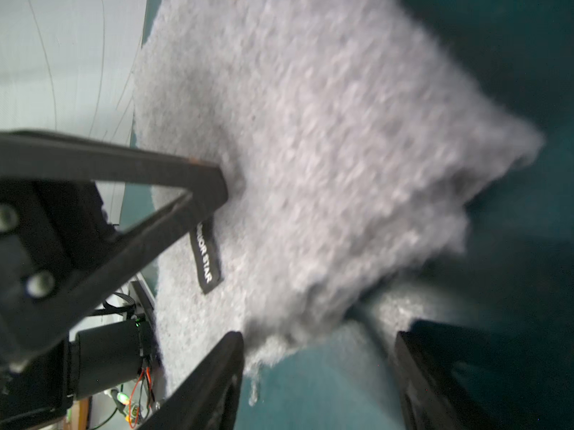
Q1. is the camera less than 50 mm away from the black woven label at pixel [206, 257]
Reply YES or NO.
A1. NO

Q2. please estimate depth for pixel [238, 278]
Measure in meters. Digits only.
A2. 0.119

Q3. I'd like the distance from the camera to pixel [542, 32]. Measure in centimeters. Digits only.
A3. 6.4

